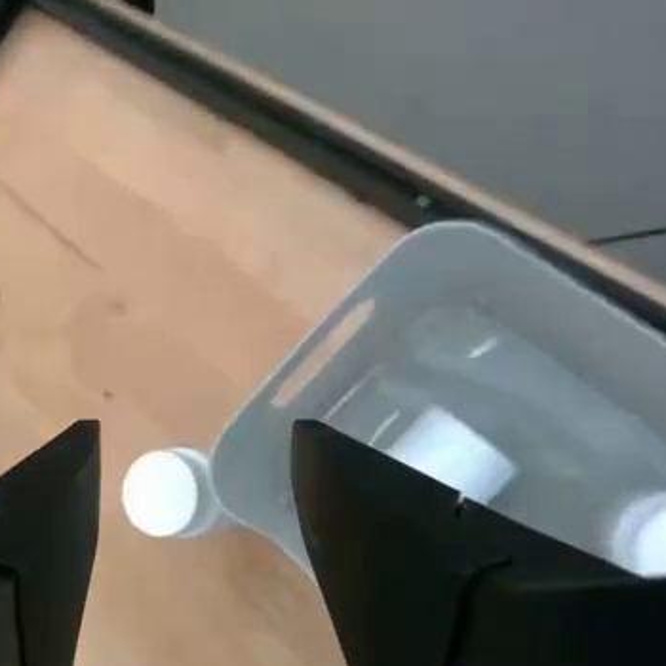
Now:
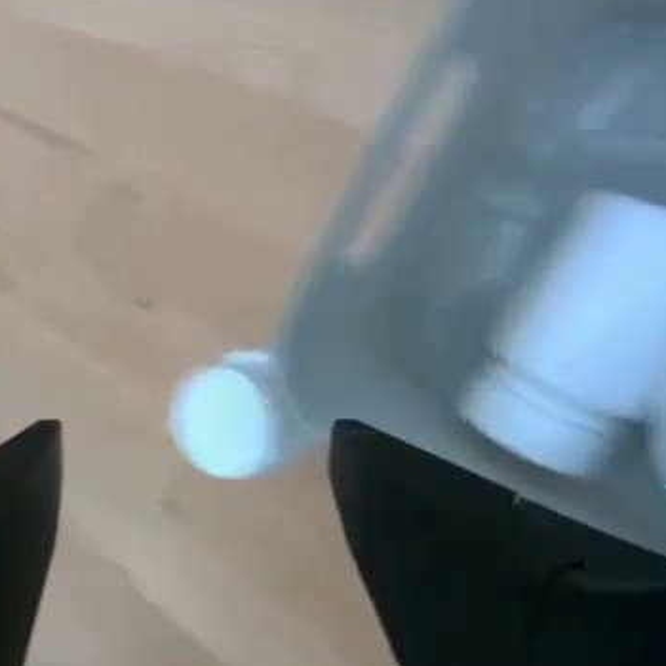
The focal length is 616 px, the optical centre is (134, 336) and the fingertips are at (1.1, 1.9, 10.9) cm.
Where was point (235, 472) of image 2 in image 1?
[166, 533]
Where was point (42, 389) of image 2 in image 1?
out of view
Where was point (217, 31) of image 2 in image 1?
[217, 216]
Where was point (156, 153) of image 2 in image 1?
[149, 284]
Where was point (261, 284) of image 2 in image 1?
[205, 404]
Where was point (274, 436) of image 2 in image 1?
[199, 512]
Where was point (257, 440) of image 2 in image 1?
[186, 512]
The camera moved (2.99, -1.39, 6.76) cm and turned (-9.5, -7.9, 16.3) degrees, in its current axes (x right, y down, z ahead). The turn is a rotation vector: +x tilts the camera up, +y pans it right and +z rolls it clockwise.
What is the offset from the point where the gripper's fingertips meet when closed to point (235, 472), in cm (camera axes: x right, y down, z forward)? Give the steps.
Match in image 1: (166, 533)
Lens distortion: small
With the camera's turn undone = (166, 533) rotated by (9.5, 7.9, -16.3) degrees = (288, 401)
Disparity in y = 401 - 472 = -71 px
Pixels from centre = 401 - 336 = 65 px
Depth = (focal length * move down - pixels from centre * move ahead) / disparity = (616 * (-1.39) - 65 * 6.76) / (-71) = (-856.24 - 439.4) / (-71) = -1295.64 / (-71) = 18.2 cm
Right of the camera = (x - centre x) * depth / focal length = (235 - 134) * 18.2 / 616 = 3.0 cm
Down from the camera = (y - centre y) * depth / focal length = (472 - 336) * 18.2 / 616 = 4.0 cm
Offset = (right, down, depth) - fingertips = (3.0, 4.0, 18.2) - (1.1, 1.9, 10.9) = (1.9, 2.1, 7.3) cm
Would closing now pinch that exact spot? no
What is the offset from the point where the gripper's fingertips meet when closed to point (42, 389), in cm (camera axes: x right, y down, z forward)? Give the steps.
Match in image 1: out of view, so can't triangulate
Depth ~ 33.8 cm
Right of the camera = (x - centre x) * depth / focal length = (42 - 134) * 33.8 / 616 = -5.0 cm
Down from the camera = (y - centre y) * depth / focal length = (389 - 336) * 33.8 / 616 = 2.9 cm
Offset = (right, down, depth) - fingertips = (-5.0, 2.9, 33.8) - (1.1, 1.9, 10.9) = (-6.1, 1.0, 22.9) cm
Would closing now pinch that exact spot? no
